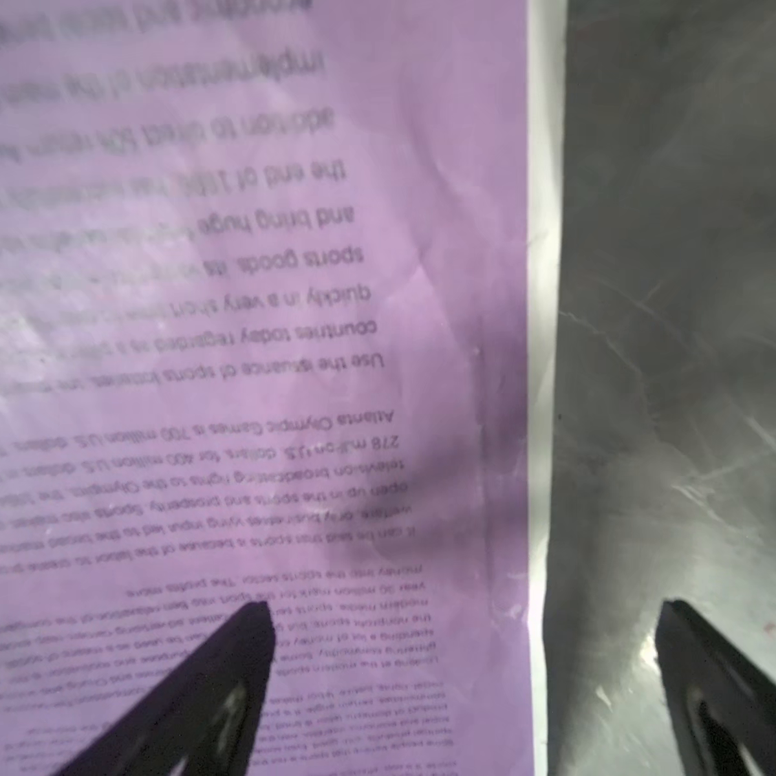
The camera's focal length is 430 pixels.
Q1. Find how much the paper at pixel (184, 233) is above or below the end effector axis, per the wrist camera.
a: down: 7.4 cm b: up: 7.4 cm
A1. b

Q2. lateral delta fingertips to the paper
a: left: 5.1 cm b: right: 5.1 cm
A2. a

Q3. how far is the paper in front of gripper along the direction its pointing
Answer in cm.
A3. 2.2 cm.

